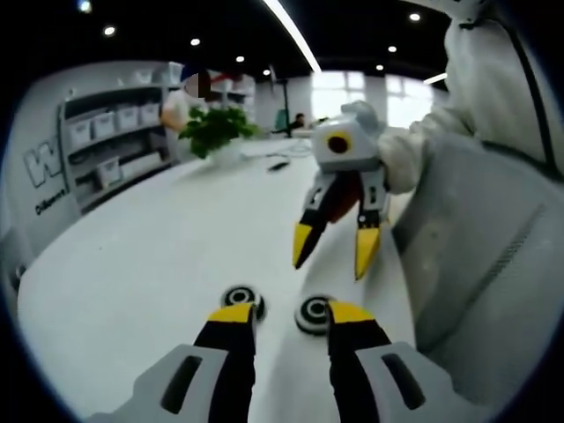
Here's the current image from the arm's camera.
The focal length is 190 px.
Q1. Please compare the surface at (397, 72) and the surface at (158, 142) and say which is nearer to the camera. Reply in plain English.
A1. Out of the surface at (397, 72) and the surface at (158, 142), closest to the camera is the surface at (158, 142).

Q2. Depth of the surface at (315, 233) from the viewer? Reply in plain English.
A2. The surface at (315, 233) sits 21.0 centimeters from the camera.

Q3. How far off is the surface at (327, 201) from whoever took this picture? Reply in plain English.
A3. The distance from the camera to the surface at (327, 201) is 21.7 centimeters.

